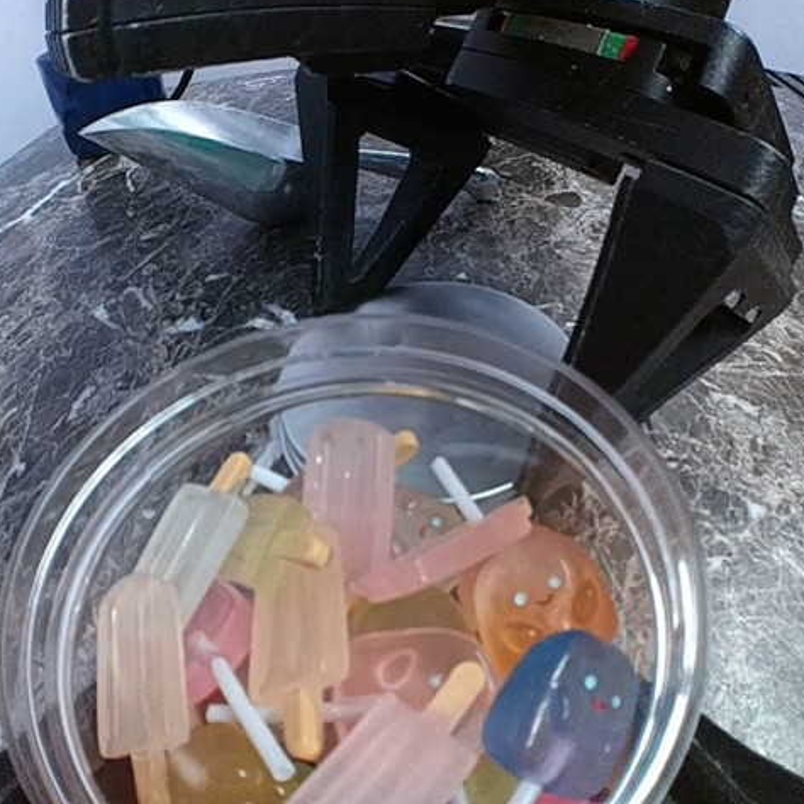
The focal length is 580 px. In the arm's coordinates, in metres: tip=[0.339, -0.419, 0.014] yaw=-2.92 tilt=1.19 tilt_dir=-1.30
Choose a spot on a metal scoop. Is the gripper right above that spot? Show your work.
Metal scoop: at (238, 158)
Where the gripper would land: (377, 723)
Offset right in the image ≈ -0.045 m
Offset up in the image ≈ 0.187 m
Image right, in the arm's axes = (cos(yaw), sin(yaw)) = (cos(-2.92), sin(-2.92)) = (-0.976, -0.220)
Image up, in the arm's axes = (-sin(yaw), cos(yaw)) = (0.220, -0.976)
Move = offset right × image right + offset up × image up = -0.045 × (-0.976, -0.220) + 0.187 × (0.220, -0.976) = (0.085, -0.173) m
Goal = tip + move = (0.339, -0.419) + (0.085, -0.173) = (0.424, -0.592) m
Distance to move = √(0.085² + (-0.173)²) = 0.193 m
Lined up (within 0.02 m)? 0.193 ≥ 0.02, so no
